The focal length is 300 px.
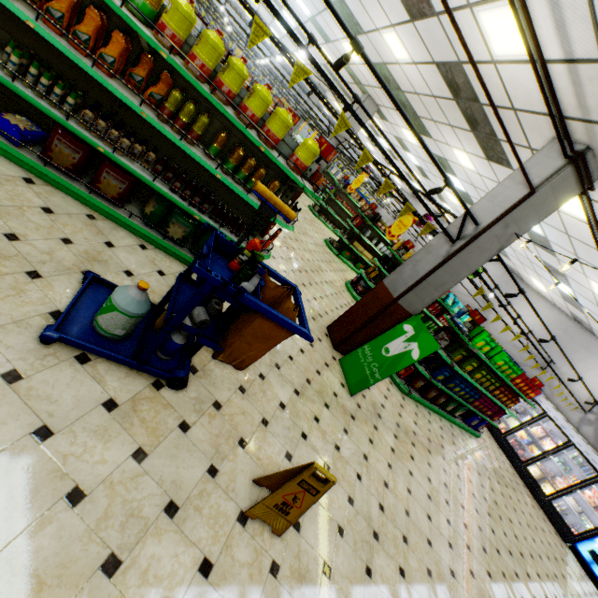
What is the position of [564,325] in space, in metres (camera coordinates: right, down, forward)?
(10.67, 1.07, 12.00)

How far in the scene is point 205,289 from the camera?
218 centimetres

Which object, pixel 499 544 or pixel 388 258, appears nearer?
pixel 499 544

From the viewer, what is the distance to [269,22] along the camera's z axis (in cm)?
1712

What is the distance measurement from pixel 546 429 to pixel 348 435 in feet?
32.9

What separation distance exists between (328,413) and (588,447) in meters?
10.3

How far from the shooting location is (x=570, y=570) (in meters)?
7.47

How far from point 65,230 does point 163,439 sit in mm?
2388

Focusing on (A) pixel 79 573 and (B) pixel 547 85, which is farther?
(B) pixel 547 85

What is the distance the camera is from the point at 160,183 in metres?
3.66

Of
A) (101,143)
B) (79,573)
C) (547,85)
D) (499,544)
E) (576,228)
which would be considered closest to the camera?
(79,573)

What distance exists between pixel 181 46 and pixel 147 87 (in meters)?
0.72

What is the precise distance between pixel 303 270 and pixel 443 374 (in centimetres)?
427

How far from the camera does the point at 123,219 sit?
3734 mm

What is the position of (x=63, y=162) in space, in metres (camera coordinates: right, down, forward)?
(-2.64, -1.53, 3.35)

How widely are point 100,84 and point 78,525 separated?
4.21m

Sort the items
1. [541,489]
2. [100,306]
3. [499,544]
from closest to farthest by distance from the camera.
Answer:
[100,306] < [499,544] < [541,489]

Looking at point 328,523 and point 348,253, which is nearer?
point 328,523

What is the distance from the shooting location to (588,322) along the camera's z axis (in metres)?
10.6

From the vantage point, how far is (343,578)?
275 cm

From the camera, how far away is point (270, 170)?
4.22m

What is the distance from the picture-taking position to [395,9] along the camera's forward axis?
564 cm

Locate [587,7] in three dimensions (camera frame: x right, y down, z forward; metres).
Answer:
(2.81, -2.84, 2.91)
